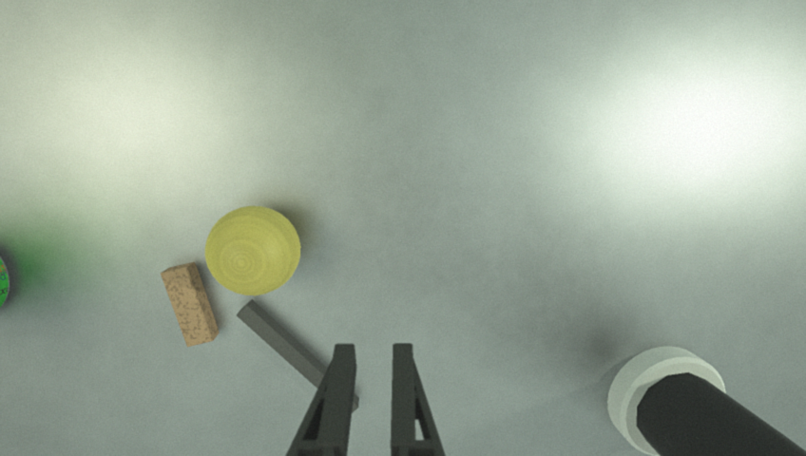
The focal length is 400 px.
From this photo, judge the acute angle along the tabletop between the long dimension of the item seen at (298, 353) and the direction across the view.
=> 48°
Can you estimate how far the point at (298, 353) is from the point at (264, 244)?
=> 3.9 in
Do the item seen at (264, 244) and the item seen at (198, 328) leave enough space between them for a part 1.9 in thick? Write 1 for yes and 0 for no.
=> 0
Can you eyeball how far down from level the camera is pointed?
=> 77°
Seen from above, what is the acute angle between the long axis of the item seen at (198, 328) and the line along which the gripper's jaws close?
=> 78°
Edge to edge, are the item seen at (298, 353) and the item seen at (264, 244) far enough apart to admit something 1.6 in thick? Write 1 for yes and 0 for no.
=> 0
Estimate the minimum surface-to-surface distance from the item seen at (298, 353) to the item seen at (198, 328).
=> 0.8 in
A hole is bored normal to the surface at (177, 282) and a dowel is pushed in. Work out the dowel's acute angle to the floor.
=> 90°
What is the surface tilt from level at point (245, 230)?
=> 39°
